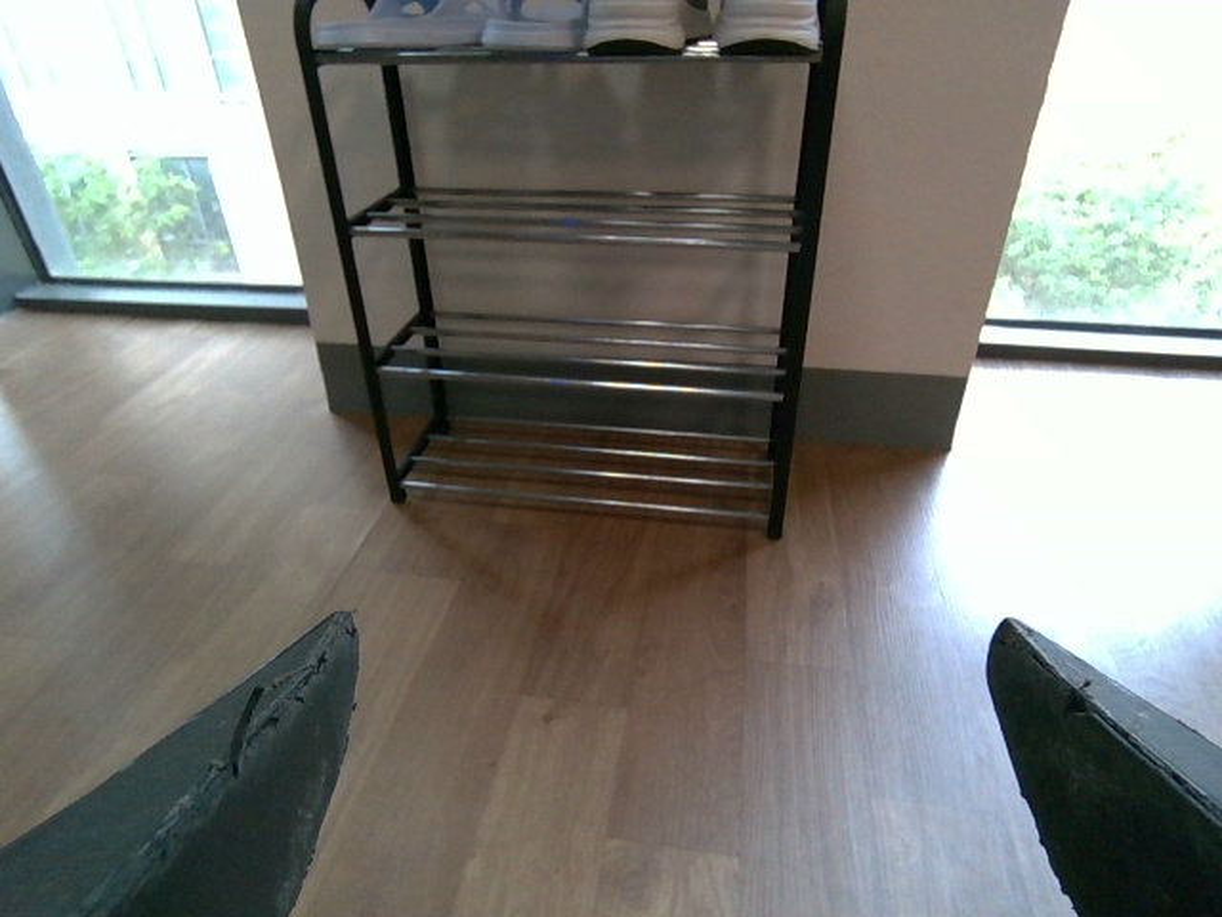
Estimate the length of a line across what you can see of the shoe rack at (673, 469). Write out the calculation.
Actual span ≈ 56.6 cm
Edges: (342, 269), (814, 269)
Span in the image = 814 - 342 = 472 px
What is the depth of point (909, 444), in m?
1.134
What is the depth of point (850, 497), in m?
1.009
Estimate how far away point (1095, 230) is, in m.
1.267
